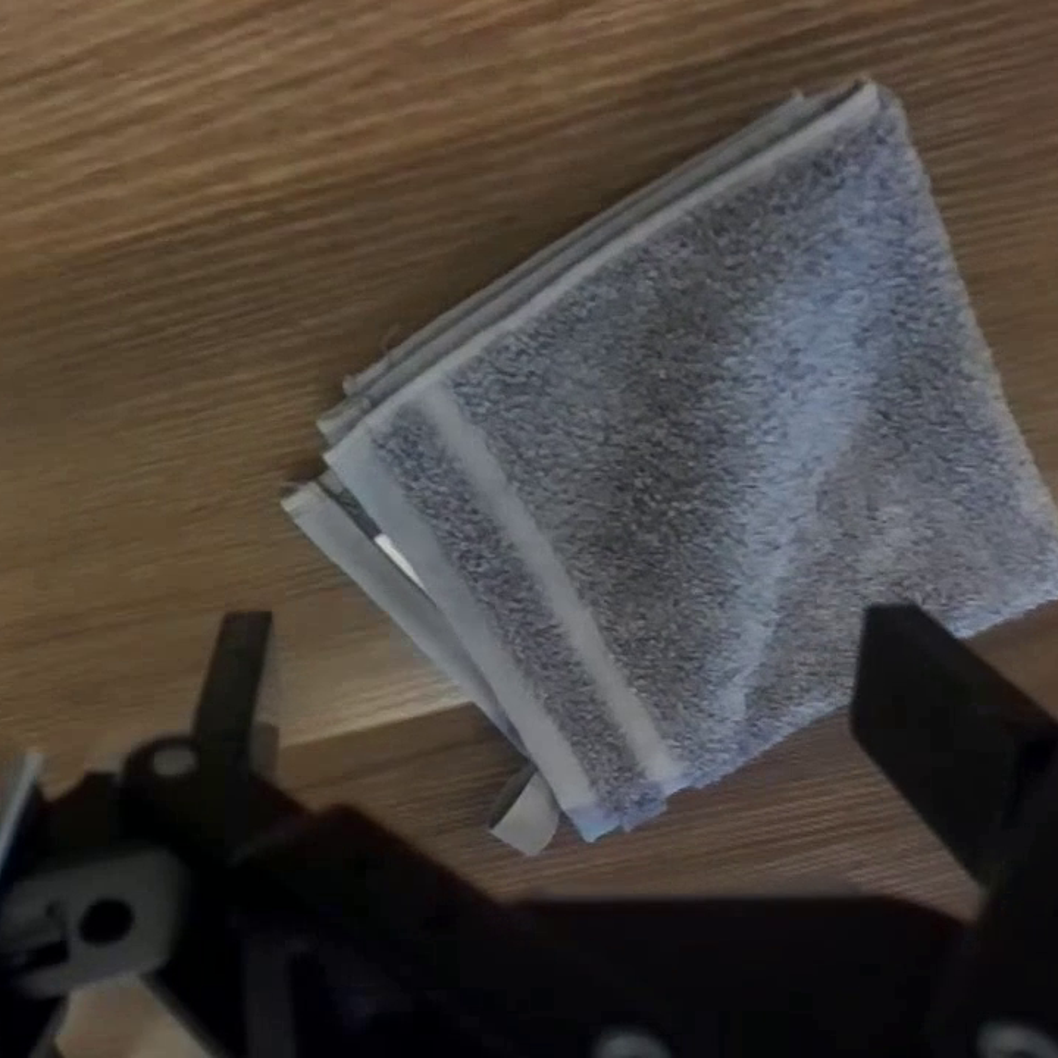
distance from camera to the towel at 698,443:
0.319 metres
estimated width of the towel at 698,443:
0.192 metres
